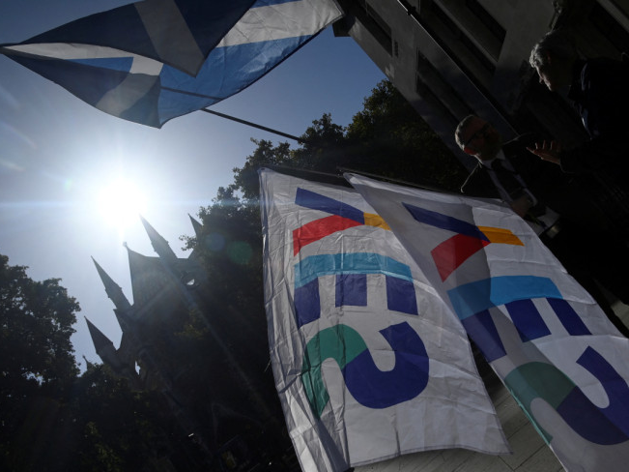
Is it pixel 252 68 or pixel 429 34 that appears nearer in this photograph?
pixel 252 68

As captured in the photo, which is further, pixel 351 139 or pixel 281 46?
pixel 351 139

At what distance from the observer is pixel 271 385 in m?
29.7

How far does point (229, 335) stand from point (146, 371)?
72.7 ft

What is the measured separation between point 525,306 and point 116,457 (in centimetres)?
2611

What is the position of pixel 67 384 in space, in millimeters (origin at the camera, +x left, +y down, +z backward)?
(15098, 9079, -24085)

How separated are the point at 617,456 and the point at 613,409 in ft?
0.60

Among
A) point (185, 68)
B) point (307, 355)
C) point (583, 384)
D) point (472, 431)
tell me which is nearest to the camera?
point (583, 384)

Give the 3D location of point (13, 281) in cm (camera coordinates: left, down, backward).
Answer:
(1899, 290, -2497)

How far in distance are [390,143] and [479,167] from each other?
1756 cm

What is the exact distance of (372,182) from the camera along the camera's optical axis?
273 centimetres

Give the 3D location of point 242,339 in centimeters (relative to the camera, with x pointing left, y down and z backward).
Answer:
(536, 766, -2884)

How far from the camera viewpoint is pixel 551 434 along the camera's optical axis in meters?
1.53

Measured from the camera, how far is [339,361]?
2.60m

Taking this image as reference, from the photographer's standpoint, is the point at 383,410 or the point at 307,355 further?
the point at 307,355

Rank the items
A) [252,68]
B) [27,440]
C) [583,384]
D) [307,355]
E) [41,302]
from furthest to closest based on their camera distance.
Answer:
[41,302] → [27,440] → [252,68] → [307,355] → [583,384]

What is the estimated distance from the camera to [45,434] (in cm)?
2070

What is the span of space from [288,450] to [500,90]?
17978 mm

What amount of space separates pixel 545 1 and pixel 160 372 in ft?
138

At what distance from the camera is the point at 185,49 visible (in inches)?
178

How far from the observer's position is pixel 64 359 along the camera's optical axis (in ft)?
82.1

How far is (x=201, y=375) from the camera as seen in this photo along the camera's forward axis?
102 feet

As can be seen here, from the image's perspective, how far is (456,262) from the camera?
7.13 feet
